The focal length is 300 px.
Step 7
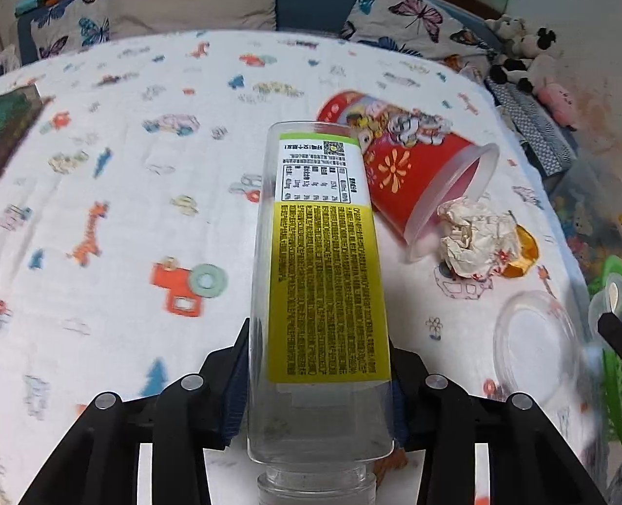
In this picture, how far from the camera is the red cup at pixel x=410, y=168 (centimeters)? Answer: ~15.2 centimeters
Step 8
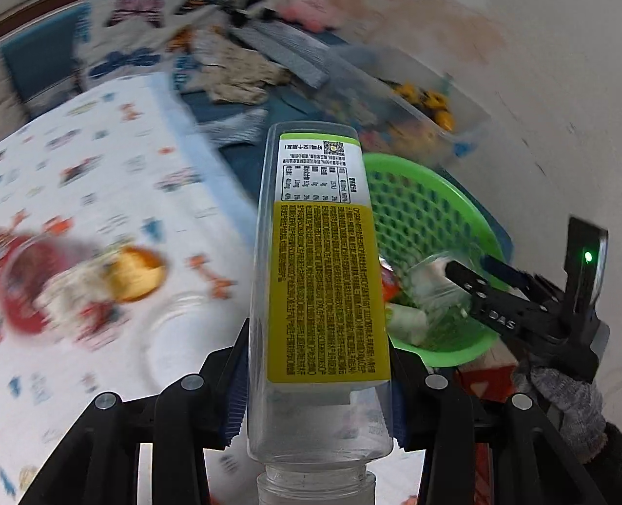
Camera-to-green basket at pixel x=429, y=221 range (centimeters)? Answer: ~42.5 centimeters
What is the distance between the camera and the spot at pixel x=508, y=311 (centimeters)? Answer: ~18.5 centimeters
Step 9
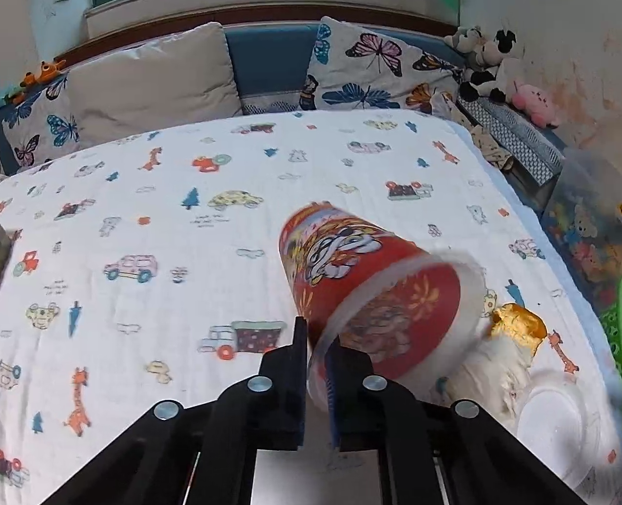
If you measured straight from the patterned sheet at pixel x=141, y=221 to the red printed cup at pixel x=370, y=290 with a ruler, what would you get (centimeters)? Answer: ~23.9 centimeters
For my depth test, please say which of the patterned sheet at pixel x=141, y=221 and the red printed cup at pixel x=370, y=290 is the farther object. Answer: The patterned sheet
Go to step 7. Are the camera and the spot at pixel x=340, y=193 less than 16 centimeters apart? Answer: Yes
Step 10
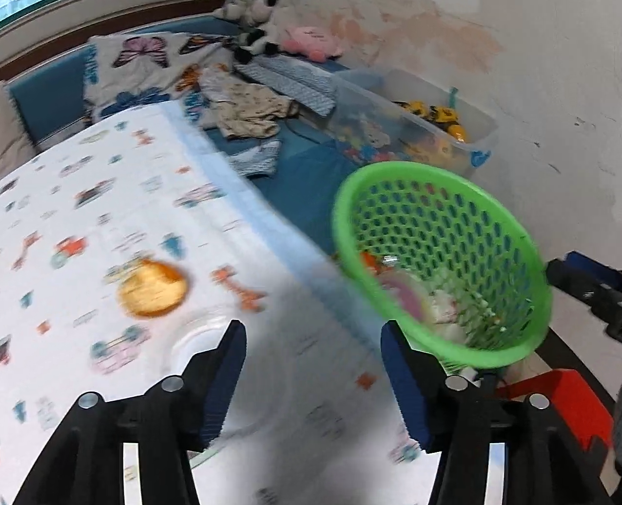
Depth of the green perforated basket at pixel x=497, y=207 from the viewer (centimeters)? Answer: ~34.4 centimeters
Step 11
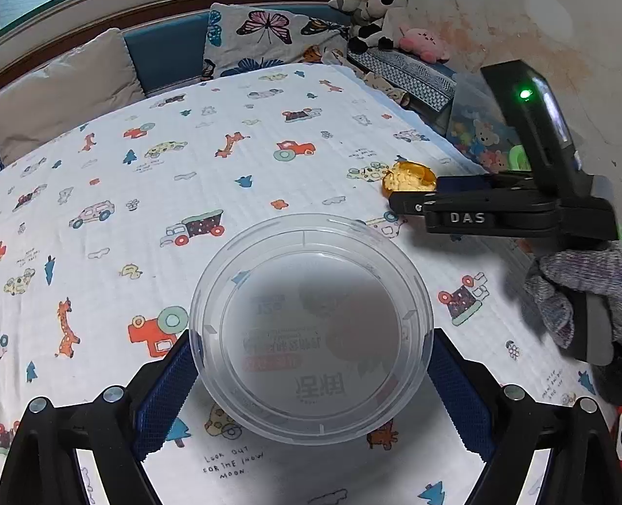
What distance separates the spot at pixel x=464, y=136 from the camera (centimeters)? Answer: ~81.0 centimeters
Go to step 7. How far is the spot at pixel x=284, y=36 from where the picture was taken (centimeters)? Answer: ~35.5 centimeters
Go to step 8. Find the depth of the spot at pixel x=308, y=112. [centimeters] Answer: ~89.0 centimeters
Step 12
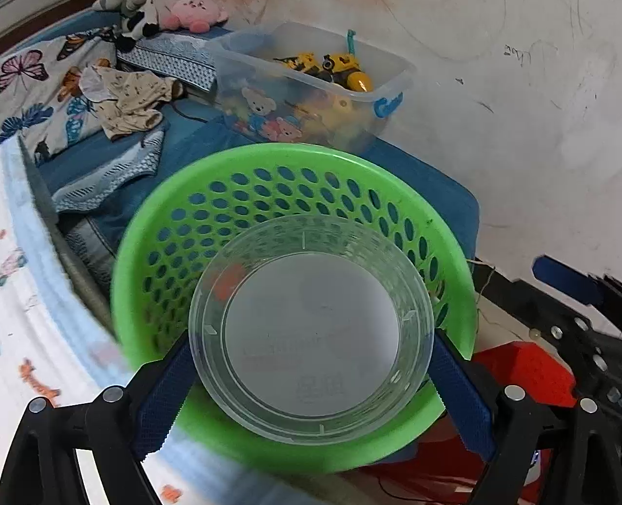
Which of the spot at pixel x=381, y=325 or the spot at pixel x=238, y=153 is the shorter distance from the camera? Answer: The spot at pixel x=381, y=325
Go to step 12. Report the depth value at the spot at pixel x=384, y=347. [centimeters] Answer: ~11.2 centimeters
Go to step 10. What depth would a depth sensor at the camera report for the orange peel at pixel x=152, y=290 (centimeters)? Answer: ~19.8 centimeters
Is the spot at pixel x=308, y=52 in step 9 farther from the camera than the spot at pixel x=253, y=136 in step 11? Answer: Yes
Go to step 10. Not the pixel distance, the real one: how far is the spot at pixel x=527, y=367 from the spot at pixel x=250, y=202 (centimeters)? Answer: ~119.2 centimeters
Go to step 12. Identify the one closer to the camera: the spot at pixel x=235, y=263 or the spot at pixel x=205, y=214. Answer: The spot at pixel x=235, y=263
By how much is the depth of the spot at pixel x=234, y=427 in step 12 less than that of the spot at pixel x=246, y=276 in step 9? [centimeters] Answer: 7.7 centimeters
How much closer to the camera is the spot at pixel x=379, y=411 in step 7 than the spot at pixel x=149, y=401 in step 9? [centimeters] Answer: 7.7 centimeters
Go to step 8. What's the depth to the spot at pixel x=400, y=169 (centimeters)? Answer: ~38.0 centimeters
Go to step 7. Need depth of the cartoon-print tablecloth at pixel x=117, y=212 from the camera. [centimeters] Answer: ~17.6 centimeters
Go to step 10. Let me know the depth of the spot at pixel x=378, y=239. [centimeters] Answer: ~43.0 centimeters
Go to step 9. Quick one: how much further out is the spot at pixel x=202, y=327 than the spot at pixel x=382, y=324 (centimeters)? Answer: ~4.7 centimeters
